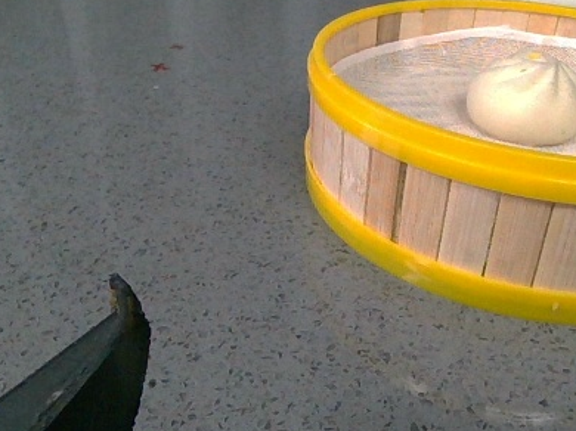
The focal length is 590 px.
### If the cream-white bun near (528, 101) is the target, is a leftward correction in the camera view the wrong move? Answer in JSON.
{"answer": "yes"}

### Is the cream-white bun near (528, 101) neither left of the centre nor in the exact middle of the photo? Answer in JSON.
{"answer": "yes"}

